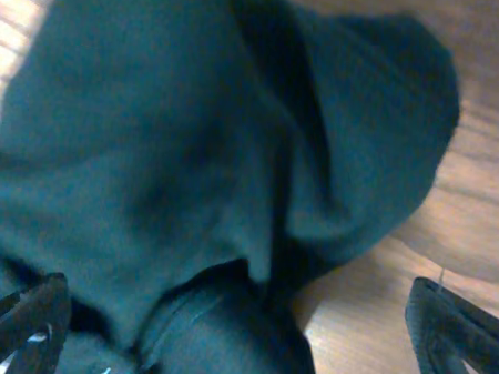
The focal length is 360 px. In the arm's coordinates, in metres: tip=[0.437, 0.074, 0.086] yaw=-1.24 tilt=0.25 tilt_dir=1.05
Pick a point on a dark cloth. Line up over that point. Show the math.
Dark cloth: at (275, 91)
Going straight down, the gripper lands at: (269, 197)
Error right in the picture: about 0.002 m
Error up in the picture: about 0.053 m
Picture right, in the arm's axes = (cos(yaw), sin(yaw)) = (cos(-1.24), sin(-1.24)) = (0.325, -0.946)
Picture up, in the arm's axes = (-sin(yaw), cos(yaw)) = (0.946, 0.325)
Move = error right * picture right + error up * picture up = 0.002 * (0.325, -0.946) + 0.053 * (0.946, 0.325) = (0.051, 0.015) m
Target = tip + move = (0.437, 0.074) + (0.051, 0.015) = (0.488, 0.089) m
Distance to move = sqrt(0.051^2 + 0.015^2) = 0.053 m
Lined up before moving (within 0.02 m)? 0.053 >= 0.02, so no
